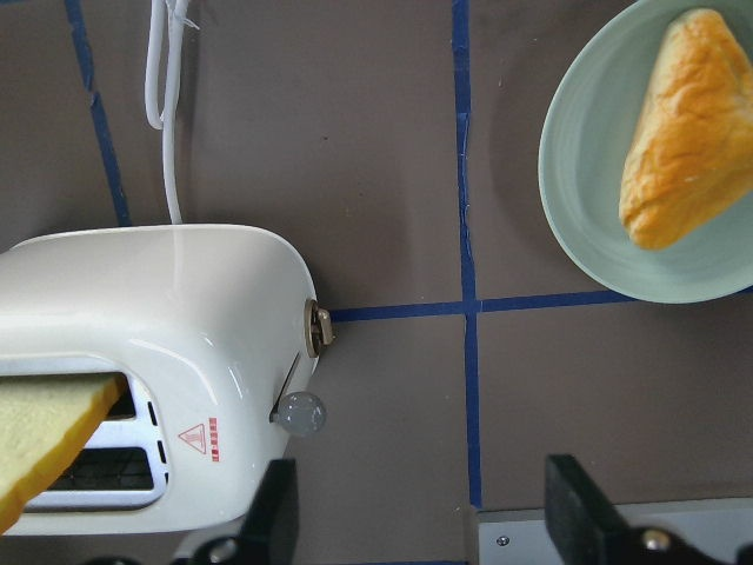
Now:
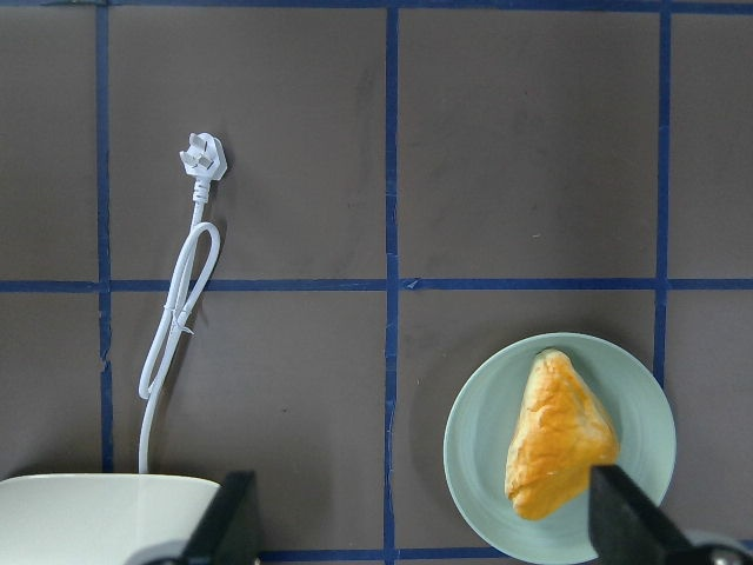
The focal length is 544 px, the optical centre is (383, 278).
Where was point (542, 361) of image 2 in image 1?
[682, 26]
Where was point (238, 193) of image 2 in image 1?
out of view
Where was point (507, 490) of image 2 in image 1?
[624, 213]
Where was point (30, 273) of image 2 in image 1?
out of view
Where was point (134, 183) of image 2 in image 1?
out of view
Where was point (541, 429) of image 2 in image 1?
[679, 118]
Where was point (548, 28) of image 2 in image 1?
out of view
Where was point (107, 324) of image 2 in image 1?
[85, 41]
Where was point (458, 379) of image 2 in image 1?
[554, 74]
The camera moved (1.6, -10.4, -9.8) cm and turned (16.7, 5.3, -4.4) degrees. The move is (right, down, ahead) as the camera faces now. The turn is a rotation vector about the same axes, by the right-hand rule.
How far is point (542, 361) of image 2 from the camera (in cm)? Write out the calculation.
Same point in image 1: (682, 26)
Lens distortion: small
Without the rotation = (682, 26) rotated by (-16.7, -5.3, 4.4) degrees = (610, 225)
Disparity in y = 225 - 361 = -136 px
Pixels from centre = 225 - 278 = -53 px
Depth = (focal length * move down - pixels from centre * move ahead) / disparity = (544 * (-10.4) - (-53) * (-9.8)) / (-136) = (-5657.6 - 519.4) / (-136) = -6177 / (-136) = 45.4 cm
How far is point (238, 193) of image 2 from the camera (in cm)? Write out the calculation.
Same point in image 1: out of view, so can't triangulate
Depth: about 46.1 cm
